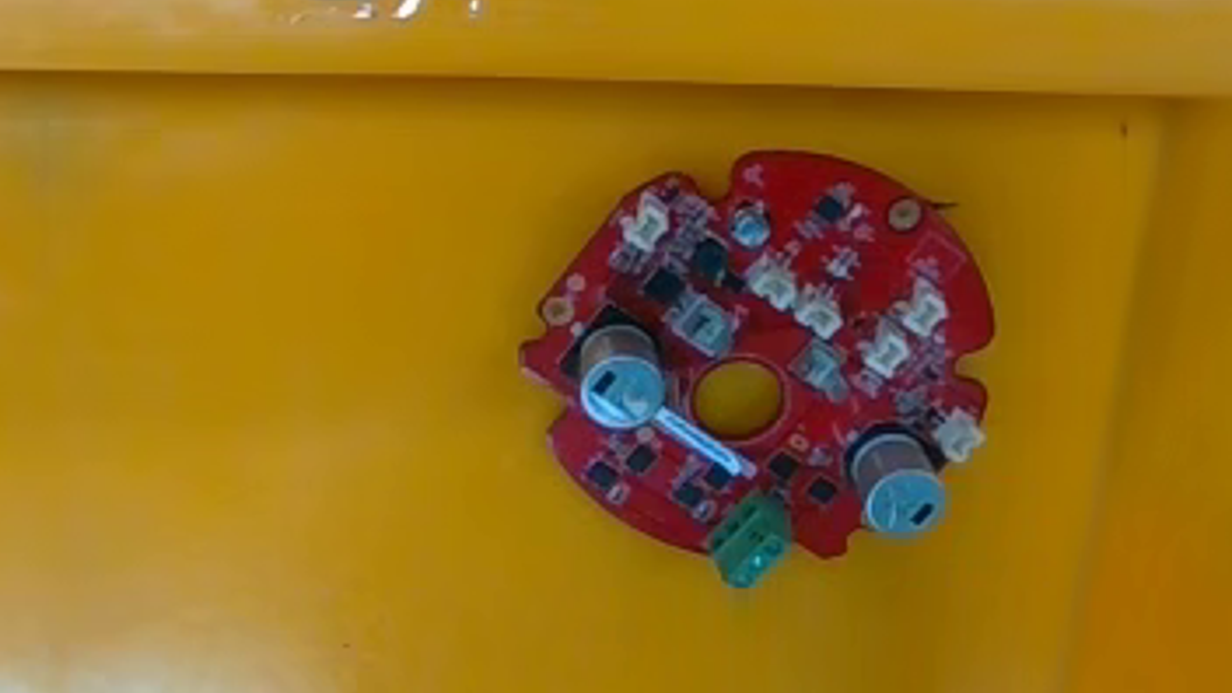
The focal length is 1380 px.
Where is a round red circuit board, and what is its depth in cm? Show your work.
Location: (852, 299)
Opposite edges: (526, 345), (960, 357)
Span in the image = sqrt((960 - 526)**2 + (357 - 345)**2) = 434 px
True span ~ 8.7 cm
Depth = focal length * true span / span in the image = 1380 * 8.7 / 434 = 27.7 cm
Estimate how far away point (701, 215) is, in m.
0.26
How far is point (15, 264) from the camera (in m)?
0.27
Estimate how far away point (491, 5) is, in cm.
19.6
